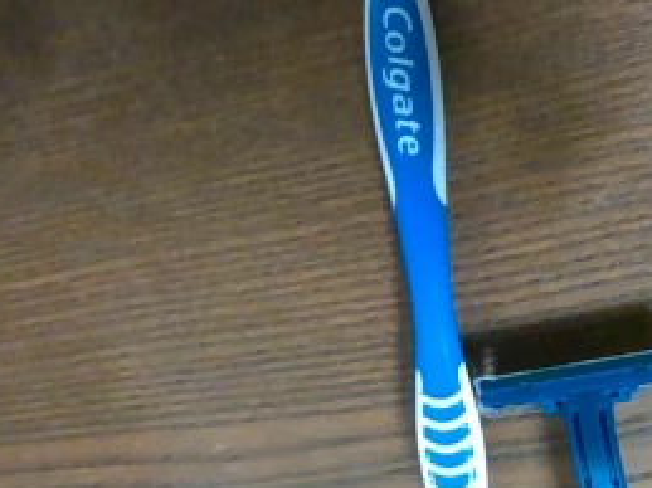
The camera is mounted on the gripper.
Q1. Judging from the image, how far is point (449, 474) from point (341, 164) (cm)? Leave out the unit.
A1. 6.5

Q2. How far is it from point (220, 388) over to point (615, 41) (cm)? Leave out the unit.
A2. 11.0

Q3. Range to point (449, 474) (cm)? Leave out the unit.
A3. 15.8

Q4. Distance between point (39, 127) and point (472, 99) please
I need it in cm. Leave out the unit.
A4. 9.2

Q5. So is point (263, 335) further from the camera than 8 cm, would you say? (yes/no)
A5. yes

